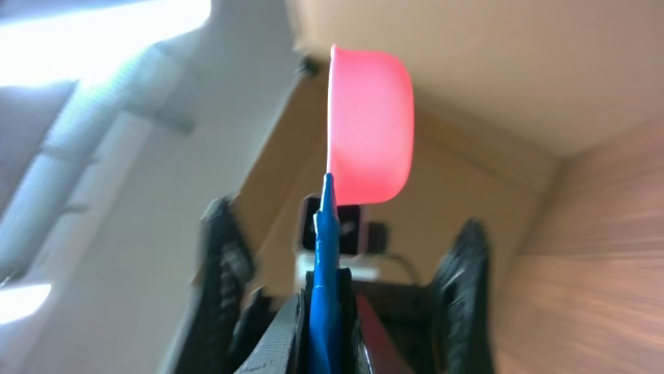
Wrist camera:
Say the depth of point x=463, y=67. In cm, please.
71.5cm
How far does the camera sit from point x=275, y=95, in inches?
97.9in
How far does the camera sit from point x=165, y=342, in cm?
232.3cm
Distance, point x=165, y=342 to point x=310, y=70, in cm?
223.1cm
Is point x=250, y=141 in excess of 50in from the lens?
yes
